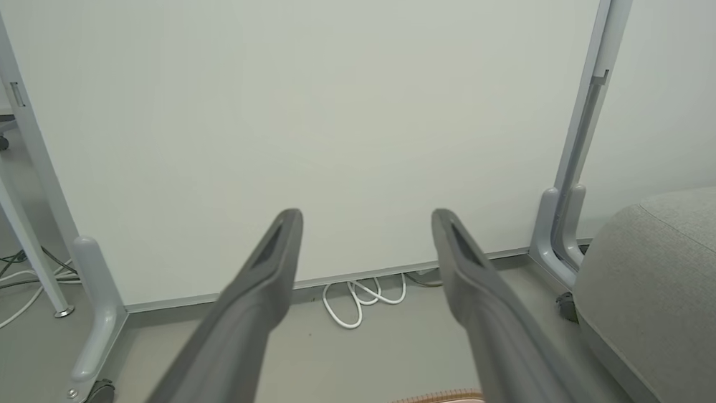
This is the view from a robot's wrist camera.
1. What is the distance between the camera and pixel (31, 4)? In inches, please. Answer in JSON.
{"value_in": 18}
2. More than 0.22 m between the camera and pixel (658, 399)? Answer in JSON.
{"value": true}
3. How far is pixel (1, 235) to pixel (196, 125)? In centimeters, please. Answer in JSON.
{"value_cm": 93}
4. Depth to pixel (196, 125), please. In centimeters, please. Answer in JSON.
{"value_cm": 57}
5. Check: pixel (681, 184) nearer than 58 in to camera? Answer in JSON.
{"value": true}
